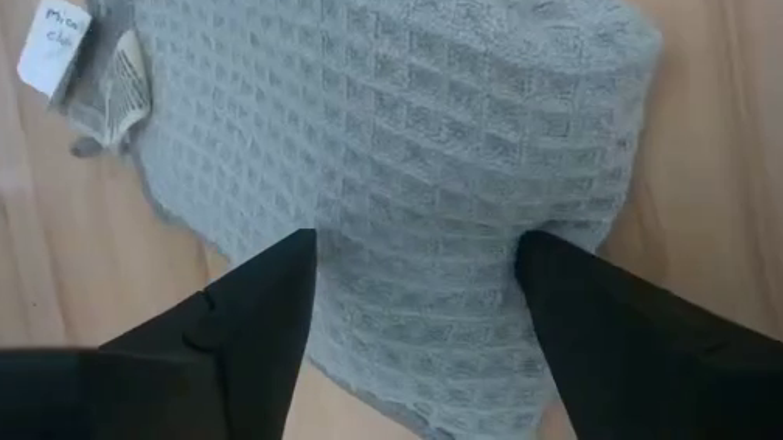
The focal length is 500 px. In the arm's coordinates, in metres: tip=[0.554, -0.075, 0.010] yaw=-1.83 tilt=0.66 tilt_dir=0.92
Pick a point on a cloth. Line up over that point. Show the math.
Cloth: pixel (400, 89)
Going straight down, the gripper lands at: (433, 248)
Error right in the image ≈ -0.005 m
Error up in the image ≈ 0.034 m
Image right, in the arm's axes = (cos(yaw), sin(yaw)) = (cos(-1.83), sin(-1.83)) = (-0.256, -0.967)
Image up, in the arm's axes = (-sin(yaw), cos(yaw)) = (0.967, -0.256)
Move = error right × image right + error up × image up = -0.005 × (-0.256, -0.967) + 0.034 × (0.967, -0.256) = (0.034, -0.004) m
Goal = tip + move = (0.554, -0.075) + (0.034, -0.004) = (0.588, -0.079) m
Distance to move = √(0.034² + (-0.004)²) = 0.034 m
Lined up already (within 0.02 m)? 0.034 ≥ 0.02, so no
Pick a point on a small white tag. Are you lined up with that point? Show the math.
Small white tag: pixel (62, 20)
Going straight down, the gripper lands at: (433, 248)
Error right in the image ≈ -0.168 m
Error up in the image ≈ 0.063 m
Image right, in the arm's axes = (cos(yaw), sin(yaw)) = (cos(-1.83), sin(-1.83)) = (-0.256, -0.967)
Image up, in the arm's axes = (-sin(yaw), cos(yaw)) = (0.967, -0.256)
Move = error right × image right + error up × image up = -0.168 × (-0.256, -0.967) + 0.063 × (0.967, -0.256) = (0.104, 0.146) m
Goal = tip + move = (0.554, -0.075) + (0.104, 0.146) = (0.658, 0.071) m
Distance to move = √(0.104² + 0.146²) = 0.179 m
Lined up (within 0.02 m)? 0.179 ≥ 0.02, so no
